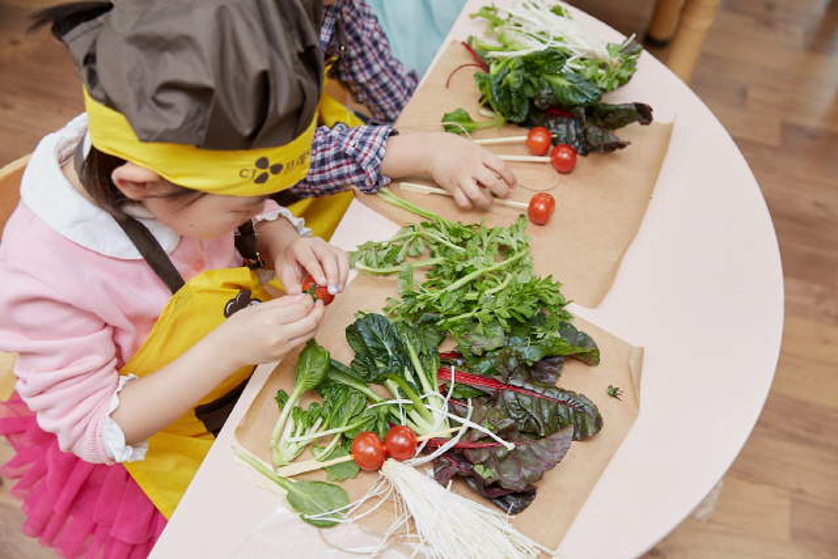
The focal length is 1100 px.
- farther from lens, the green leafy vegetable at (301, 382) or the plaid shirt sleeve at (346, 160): plaid shirt sleeve
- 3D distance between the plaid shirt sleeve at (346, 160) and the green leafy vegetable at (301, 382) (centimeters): 28.1
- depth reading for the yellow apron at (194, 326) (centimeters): 99.6
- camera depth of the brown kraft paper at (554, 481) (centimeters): 90.3
